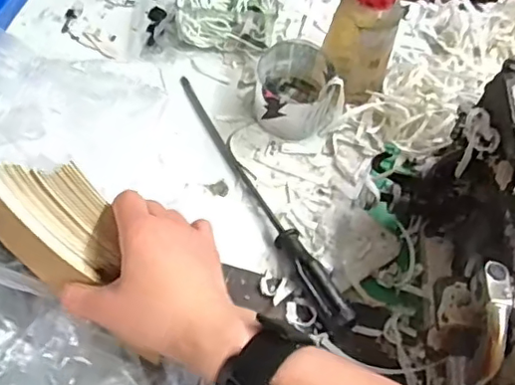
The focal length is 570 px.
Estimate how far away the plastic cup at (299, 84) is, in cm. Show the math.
Edges: (299, 39), (299, 140)
True size across the view ≈ 9.1 cm
Size in pixels = 140 - 39 = 101 px
Depth = focal length × true size / size in pixels = 570 × 9.1 / 101 = 51.4 cm
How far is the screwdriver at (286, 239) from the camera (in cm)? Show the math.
Edges: (180, 82), (346, 327)
True size across the view ≈ 24.2 cm
Size in pixels = √((346 - 180)² + (327 - 82)²) = 296 px
Depth = focal length × true size / size in pixels = 570 × 24.2 / 296 = 46.6 cm
